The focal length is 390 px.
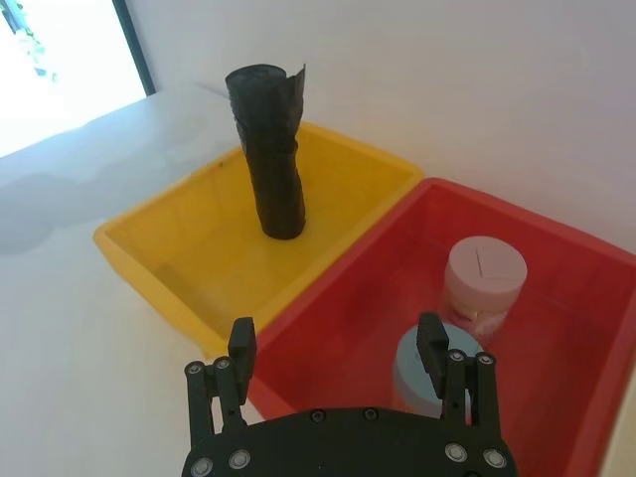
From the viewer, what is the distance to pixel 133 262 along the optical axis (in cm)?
31.3

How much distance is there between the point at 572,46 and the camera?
0.940 ft

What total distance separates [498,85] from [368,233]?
176mm

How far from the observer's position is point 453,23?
330mm

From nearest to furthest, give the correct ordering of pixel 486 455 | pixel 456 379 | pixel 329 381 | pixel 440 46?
pixel 486 455 → pixel 456 379 → pixel 329 381 → pixel 440 46

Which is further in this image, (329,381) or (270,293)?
(270,293)

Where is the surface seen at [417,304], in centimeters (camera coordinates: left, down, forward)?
(-8.6, 5.5, 32.7)

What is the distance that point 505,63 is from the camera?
32.3 centimetres

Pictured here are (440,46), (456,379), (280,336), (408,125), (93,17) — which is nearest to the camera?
(456,379)

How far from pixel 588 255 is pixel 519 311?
0.066 m

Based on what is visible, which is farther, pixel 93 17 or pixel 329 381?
pixel 93 17

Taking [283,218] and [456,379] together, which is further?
[283,218]

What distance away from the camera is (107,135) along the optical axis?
2.020 ft

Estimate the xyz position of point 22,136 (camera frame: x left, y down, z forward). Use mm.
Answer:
(587, -205, 777)

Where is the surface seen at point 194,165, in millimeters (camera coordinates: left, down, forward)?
(160, -97, 517)

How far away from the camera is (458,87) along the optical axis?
36.0 centimetres

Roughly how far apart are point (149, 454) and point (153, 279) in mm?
121

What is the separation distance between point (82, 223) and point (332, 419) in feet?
1.506

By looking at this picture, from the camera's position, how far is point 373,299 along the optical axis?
1.097ft

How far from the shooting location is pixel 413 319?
0.316 metres

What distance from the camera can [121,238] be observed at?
0.351m

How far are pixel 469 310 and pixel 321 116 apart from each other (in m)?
0.322

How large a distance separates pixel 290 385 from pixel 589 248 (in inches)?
9.20
